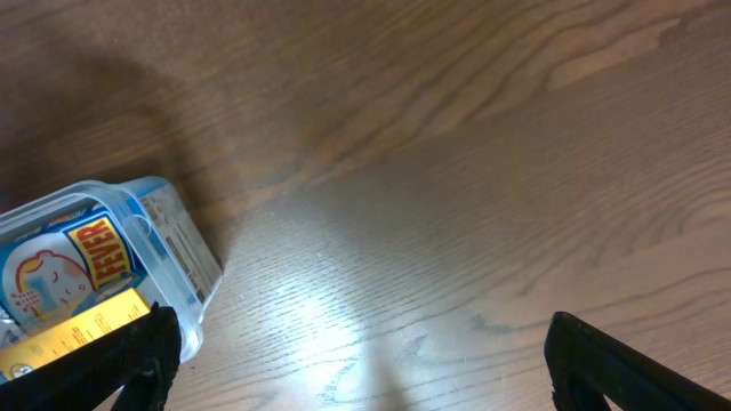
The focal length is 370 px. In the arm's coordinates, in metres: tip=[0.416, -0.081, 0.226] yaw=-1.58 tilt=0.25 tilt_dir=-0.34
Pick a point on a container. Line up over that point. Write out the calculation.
Container: at (143, 203)
Where the gripper would land: (341, 190)
Offset right in the image ≈ -0.138 m
Offset up in the image ≈ 0.003 m
Image right, in the arm's axes = (cos(yaw), sin(yaw)) = (cos(-1.58), sin(-1.58)) = (-0.009, -1.000)
Image up, in the arm's axes = (-sin(yaw), cos(yaw)) = (1.000, -0.009)
Move = offset right × image right + offset up × image up = -0.138 × (-0.009, -1.000) + 0.003 × (1.000, -0.009) = (0.004, 0.138) m
New position = tip + move = (0.416, -0.081) + (0.004, 0.138) = (0.420, 0.057) m
Distance to move = √(0.004² + 0.138²) = 0.138 m
Lined up to begin with (within 0.02 m)? 0.138 ≥ 0.02, so no
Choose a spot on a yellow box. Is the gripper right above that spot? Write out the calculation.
Yellow box: at (24, 357)
Where the gripper would land: (341, 190)
Offset right in the image ≈ -0.220 m
Offset up in the image ≈ -0.102 m
Image right, in the arm's axes = (cos(yaw), sin(yaw)) = (cos(-1.58), sin(-1.58)) = (-0.009, -1.000)
Image up, in the arm's axes = (-sin(yaw), cos(yaw)) = (1.000, -0.009)
Move = offset right × image right + offset up × image up = -0.220 × (-0.009, -1.000) + (-0.102) × (1.000, -0.009) = (-0.100, 0.221) m
New position = tip + move = (0.416, -0.081) + (-0.100, 0.221) = (0.316, 0.140) m
Distance to move = √((-0.100)² + 0.221²) = 0.243 m
Lined up (within 0.02 m)? 0.243 ≥ 0.02, so no
